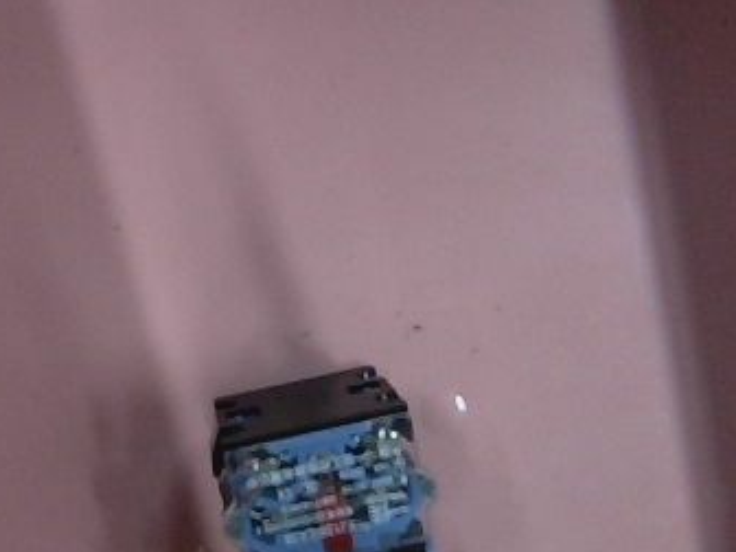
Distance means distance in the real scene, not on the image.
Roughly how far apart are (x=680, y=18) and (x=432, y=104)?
4.9 cm

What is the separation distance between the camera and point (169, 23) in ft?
0.582

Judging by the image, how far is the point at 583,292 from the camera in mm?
204

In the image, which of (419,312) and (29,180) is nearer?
(29,180)

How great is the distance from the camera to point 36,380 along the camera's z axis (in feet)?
0.601

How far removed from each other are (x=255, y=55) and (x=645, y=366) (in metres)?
0.099

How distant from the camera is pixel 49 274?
0.180 metres

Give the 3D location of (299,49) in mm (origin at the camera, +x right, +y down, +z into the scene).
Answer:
(-12, -40, 183)

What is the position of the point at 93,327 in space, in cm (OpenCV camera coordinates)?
(-5.1, 0.9, 18.4)

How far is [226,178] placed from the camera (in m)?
0.185

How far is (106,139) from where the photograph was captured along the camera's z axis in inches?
7.02

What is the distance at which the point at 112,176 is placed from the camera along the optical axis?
18.0cm

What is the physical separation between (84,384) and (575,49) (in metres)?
0.110

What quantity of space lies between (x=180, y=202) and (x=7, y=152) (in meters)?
0.032

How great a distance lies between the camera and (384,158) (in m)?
0.190

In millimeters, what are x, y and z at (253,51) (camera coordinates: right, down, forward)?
(-21, -40, 181)

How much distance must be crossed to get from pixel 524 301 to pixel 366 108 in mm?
49

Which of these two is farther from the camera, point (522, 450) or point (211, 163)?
point (522, 450)

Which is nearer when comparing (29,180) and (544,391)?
(29,180)

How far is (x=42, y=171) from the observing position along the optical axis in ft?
0.580

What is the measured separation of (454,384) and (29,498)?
0.085 metres
